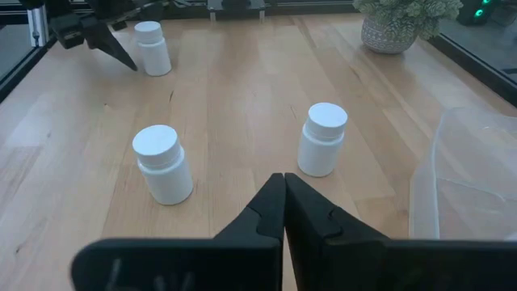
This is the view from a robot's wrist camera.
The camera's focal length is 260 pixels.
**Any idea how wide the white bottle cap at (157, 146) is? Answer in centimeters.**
3.3

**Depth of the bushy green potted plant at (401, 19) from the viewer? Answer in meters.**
0.396

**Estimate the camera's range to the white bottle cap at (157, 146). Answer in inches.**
8.2

